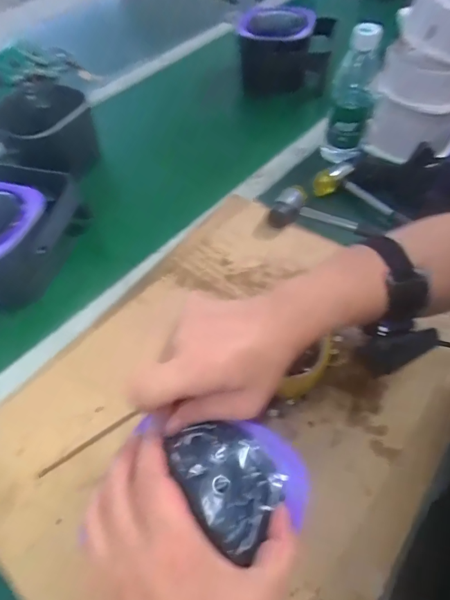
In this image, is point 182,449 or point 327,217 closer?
point 182,449

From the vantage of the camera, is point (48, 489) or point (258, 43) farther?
point (258, 43)

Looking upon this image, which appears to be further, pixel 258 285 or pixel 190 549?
pixel 258 285

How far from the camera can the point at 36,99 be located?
2.594 feet

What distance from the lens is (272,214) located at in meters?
0.540

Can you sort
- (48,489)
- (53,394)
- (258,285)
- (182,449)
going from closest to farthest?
1. (182,449)
2. (48,489)
3. (53,394)
4. (258,285)

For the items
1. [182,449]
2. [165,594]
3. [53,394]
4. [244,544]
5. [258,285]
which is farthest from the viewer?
[258,285]

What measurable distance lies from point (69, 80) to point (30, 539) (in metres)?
0.893

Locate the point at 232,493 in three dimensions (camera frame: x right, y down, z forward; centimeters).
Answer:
(0.5, 13.2, 26.3)

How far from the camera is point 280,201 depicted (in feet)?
1.752

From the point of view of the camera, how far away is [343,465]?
1.203ft

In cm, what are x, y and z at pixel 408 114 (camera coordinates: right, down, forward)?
(26.8, -27.1, 56.3)

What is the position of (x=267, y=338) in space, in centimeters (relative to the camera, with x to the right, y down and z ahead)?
(3.0, 2.7, 27.4)

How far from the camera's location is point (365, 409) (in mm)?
397

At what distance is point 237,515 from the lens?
25.7 centimetres

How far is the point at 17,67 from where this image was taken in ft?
2.569

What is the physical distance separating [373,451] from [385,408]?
4.7cm

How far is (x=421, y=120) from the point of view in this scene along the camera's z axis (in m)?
0.559

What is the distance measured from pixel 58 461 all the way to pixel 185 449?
17.8cm

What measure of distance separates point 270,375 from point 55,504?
0.251m

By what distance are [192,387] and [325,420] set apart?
0.194 metres

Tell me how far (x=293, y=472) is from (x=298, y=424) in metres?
0.114

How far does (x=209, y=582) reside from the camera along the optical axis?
206mm
